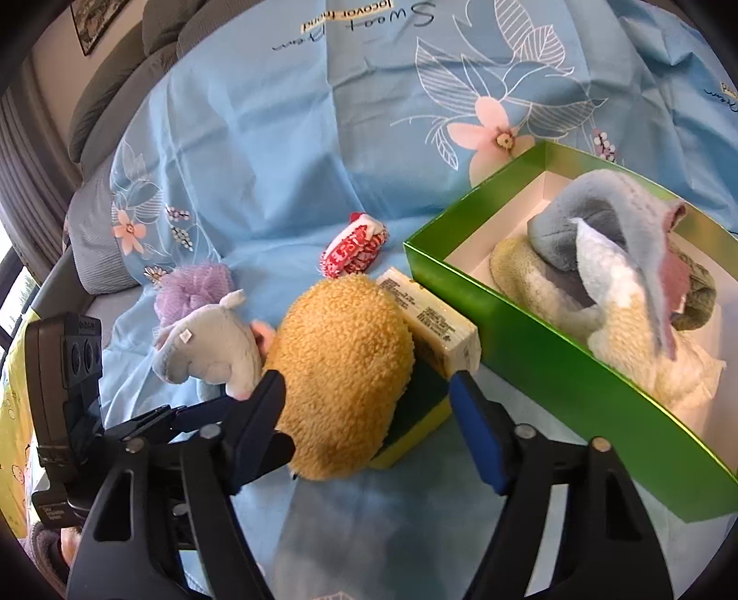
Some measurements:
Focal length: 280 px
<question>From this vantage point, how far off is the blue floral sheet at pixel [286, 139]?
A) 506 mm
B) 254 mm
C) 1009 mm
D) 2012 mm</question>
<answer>B) 254 mm</answer>
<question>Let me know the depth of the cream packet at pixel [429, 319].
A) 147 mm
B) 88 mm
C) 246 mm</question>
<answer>A) 147 mm</answer>
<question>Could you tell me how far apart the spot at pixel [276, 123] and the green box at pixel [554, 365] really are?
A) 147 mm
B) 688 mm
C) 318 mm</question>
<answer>C) 318 mm</answer>
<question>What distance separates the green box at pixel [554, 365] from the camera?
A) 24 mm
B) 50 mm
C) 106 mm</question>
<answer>C) 106 mm</answer>
